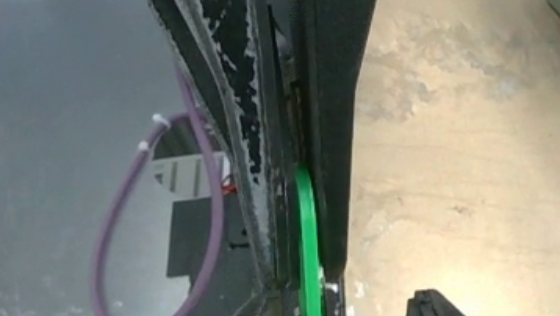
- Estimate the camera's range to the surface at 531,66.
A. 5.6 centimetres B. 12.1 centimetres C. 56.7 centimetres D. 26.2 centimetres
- C
